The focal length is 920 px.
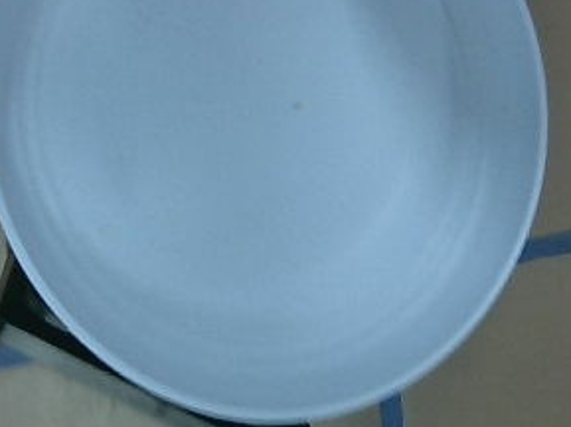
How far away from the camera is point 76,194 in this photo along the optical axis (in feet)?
1.075

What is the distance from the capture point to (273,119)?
343 mm

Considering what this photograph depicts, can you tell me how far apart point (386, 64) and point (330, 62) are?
0.070 ft

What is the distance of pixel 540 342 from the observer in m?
0.409

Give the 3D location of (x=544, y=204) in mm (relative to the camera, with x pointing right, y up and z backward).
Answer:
(110, 4, -393)

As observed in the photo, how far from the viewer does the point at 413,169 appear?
349mm

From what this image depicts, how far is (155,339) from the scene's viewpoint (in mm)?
320

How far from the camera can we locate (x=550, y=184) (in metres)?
0.391

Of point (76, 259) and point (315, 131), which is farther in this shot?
point (315, 131)

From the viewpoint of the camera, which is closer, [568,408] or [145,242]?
[145,242]

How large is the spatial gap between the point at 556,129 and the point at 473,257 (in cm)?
8.5

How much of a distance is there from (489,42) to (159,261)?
0.145m

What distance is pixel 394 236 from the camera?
13.68 inches

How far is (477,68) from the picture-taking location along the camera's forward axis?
1.112 ft

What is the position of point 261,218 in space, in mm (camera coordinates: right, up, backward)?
(-9, -2, -348)

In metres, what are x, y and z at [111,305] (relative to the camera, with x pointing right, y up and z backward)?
(-0.061, -0.032, -0.321)

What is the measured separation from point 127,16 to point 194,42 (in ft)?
0.084

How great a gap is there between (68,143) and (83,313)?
6.2cm

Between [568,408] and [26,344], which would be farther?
[568,408]

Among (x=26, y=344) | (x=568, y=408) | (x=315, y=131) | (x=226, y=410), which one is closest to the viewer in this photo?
(x=226, y=410)

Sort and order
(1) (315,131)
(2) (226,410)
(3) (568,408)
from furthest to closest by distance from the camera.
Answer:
(3) (568,408) → (1) (315,131) → (2) (226,410)

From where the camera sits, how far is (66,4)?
12.35 inches

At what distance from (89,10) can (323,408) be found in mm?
159
